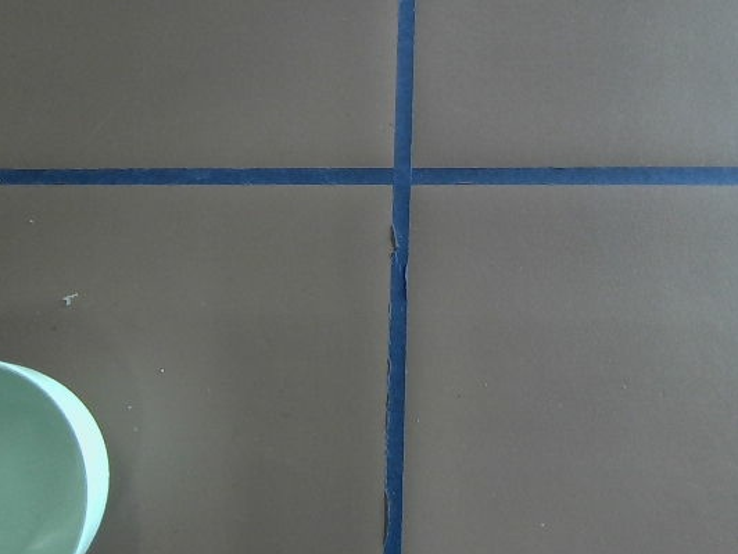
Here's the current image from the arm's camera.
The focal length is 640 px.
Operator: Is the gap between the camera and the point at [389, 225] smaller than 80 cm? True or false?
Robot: True
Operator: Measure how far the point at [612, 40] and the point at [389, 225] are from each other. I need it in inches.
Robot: Roughly 6.5 in
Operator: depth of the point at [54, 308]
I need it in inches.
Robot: Roughly 15.6 in
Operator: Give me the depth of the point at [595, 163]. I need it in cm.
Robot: Roughly 35.4 cm
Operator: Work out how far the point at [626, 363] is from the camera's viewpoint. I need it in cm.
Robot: Roughly 34.7 cm
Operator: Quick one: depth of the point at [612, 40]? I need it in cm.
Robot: Roughly 35.6 cm
